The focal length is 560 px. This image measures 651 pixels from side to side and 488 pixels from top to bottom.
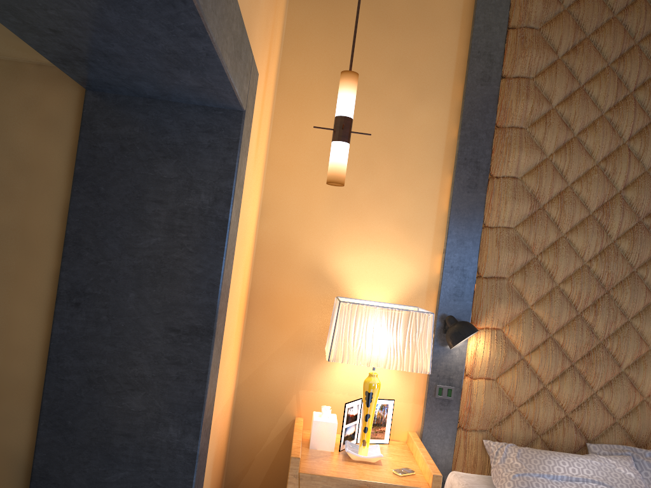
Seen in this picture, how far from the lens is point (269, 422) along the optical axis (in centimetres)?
328

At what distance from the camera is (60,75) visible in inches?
82.4

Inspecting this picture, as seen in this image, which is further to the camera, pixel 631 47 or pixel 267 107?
pixel 631 47

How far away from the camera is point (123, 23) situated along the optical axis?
1.39 meters

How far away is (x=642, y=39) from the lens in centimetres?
330

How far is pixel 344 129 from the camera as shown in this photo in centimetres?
262

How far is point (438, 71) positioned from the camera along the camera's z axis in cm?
334

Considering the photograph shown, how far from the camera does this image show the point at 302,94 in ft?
10.9

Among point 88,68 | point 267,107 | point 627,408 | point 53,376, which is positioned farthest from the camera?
point 627,408

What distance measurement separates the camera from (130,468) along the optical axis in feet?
6.66

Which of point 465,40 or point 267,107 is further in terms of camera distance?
point 465,40

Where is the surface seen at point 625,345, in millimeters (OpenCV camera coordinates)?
(1718, 517, 3230)

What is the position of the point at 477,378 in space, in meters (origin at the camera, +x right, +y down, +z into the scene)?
(0.87, 0.70, 3.24)

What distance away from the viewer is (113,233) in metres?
2.05

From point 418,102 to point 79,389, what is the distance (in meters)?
2.38

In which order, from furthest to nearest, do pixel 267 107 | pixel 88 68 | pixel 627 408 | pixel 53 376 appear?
pixel 627 408 > pixel 267 107 > pixel 53 376 > pixel 88 68

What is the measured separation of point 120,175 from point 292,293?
1.46 m

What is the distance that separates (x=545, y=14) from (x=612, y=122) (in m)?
0.74

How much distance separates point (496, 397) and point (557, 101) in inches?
68.6

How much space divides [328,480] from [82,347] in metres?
1.27

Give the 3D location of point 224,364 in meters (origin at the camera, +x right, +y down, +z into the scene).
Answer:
(-0.48, 0.51, 2.65)

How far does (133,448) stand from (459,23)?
2.87 metres
